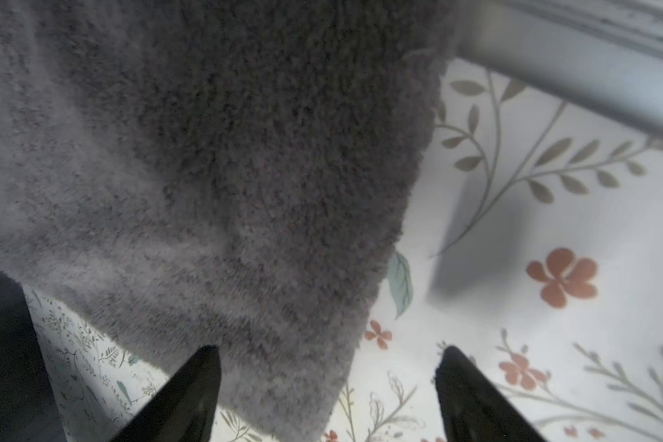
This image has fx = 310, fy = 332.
three-part TCP move to the grey towel at pixel (x=192, y=113): Left 4.2 cm, up 6.4 cm, forward 3.5 cm
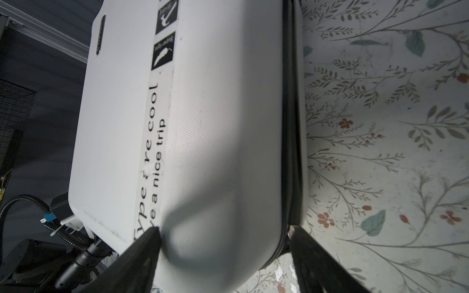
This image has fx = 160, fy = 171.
three-part TCP move to the luggage at pixel (x=215, y=127): Left 0.4 cm, up 5.4 cm, forward 2.2 cm
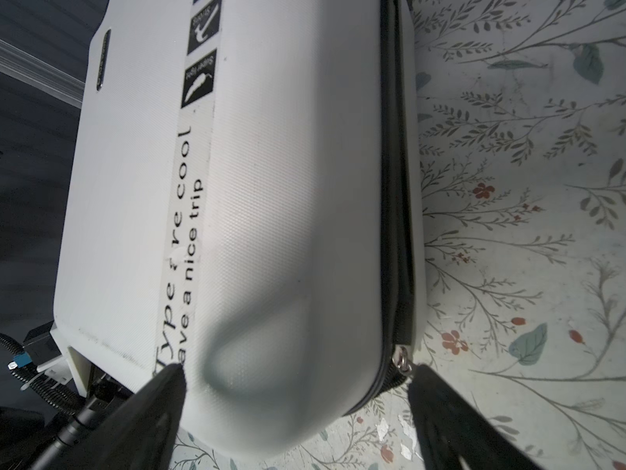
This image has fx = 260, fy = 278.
three-part TCP move to the printed shell at pixel (x=260, y=204): Left 1.2 cm, up 5.1 cm, forward 3.1 cm
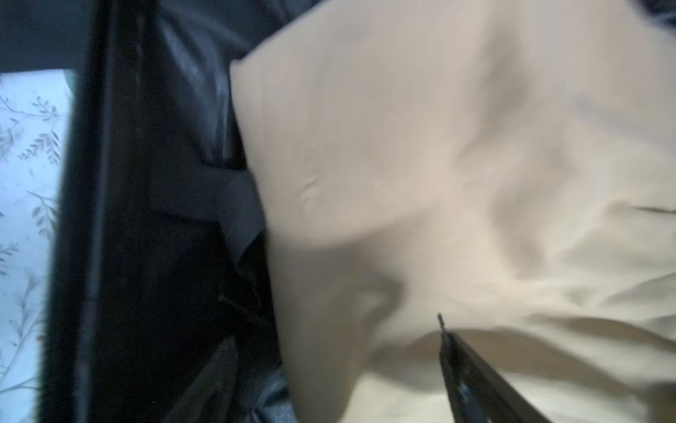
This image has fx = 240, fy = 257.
three-part TCP move to the tan cloth at pixel (x=438, y=165): Right 4.3 cm, up 6.0 cm, forward 3.5 cm
